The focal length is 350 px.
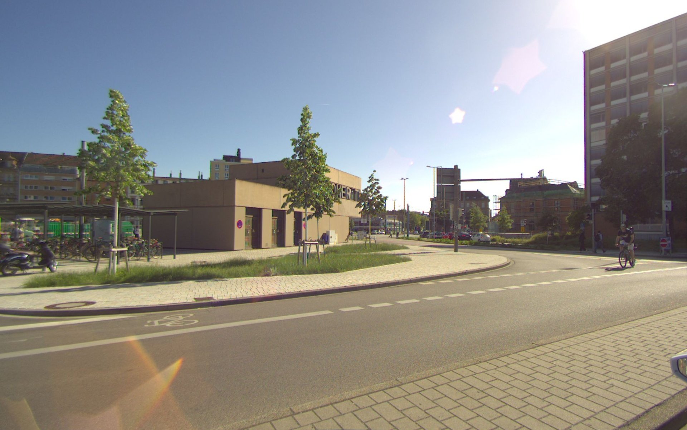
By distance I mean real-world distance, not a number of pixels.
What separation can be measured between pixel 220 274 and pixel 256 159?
79.3 ft

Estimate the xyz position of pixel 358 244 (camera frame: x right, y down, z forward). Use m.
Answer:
(0.96, 1.94, 27.01)

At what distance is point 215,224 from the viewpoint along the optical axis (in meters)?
23.8

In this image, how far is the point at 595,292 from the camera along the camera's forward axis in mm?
7896

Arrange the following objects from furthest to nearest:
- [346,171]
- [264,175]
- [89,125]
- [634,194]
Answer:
1. [634,194]
2. [346,171]
3. [264,175]
4. [89,125]

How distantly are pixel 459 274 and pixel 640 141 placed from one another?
45.1 meters

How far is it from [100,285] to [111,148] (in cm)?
434

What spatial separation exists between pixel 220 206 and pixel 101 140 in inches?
495

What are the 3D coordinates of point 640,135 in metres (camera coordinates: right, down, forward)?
(34.81, -9.32, 41.67)

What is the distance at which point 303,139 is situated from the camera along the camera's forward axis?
13.2m

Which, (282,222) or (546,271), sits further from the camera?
(282,222)

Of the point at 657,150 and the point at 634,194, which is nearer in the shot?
the point at 657,150

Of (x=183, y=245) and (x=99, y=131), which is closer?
(x=99, y=131)

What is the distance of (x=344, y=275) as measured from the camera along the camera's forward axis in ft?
34.7

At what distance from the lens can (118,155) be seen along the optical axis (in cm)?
1104

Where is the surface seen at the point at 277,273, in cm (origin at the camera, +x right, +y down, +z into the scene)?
(-222, 173, 1132)

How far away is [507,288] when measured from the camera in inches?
335

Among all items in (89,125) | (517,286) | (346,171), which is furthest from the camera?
(346,171)

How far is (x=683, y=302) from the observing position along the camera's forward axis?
20.4ft

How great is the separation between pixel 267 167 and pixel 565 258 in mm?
25060

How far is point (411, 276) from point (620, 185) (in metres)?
50.5

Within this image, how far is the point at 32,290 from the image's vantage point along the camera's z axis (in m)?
8.39

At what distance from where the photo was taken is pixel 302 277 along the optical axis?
10362 mm
